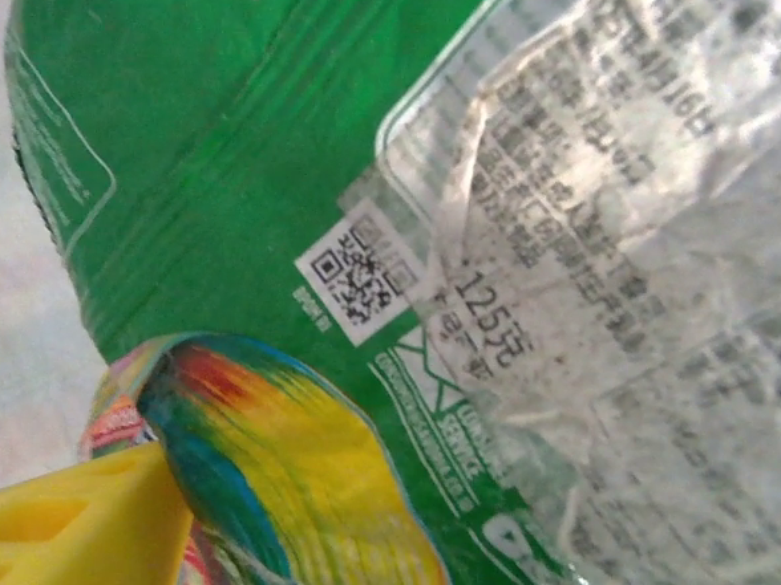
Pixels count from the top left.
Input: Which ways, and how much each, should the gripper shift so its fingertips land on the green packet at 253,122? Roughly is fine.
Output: left: 1 cm; up: 6 cm; back: 1 cm
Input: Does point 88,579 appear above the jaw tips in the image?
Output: no
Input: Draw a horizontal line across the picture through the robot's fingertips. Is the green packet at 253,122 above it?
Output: yes
